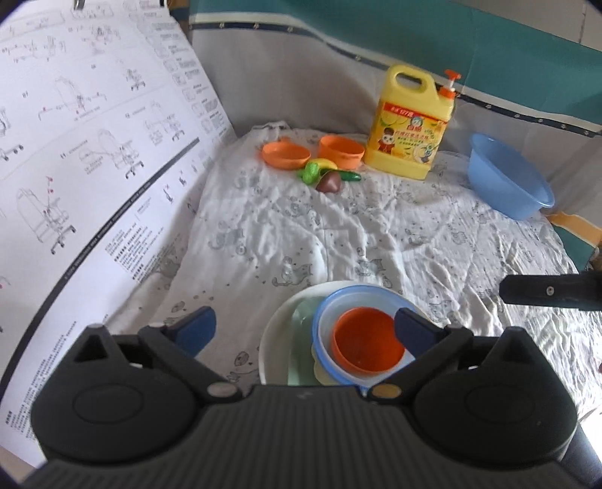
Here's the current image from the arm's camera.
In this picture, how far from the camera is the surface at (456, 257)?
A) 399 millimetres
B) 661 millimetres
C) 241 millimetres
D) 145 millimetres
A) 399 millimetres
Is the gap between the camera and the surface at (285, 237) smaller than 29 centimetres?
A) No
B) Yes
A) No
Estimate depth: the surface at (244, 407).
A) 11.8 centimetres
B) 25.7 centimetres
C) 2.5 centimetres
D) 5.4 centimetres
D) 5.4 centimetres
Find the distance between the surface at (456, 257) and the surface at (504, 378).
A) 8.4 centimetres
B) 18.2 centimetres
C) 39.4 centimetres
C) 39.4 centimetres
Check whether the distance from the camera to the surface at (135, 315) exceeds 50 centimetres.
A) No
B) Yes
A) No
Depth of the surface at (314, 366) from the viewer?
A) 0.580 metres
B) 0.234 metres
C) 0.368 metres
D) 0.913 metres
B) 0.234 metres
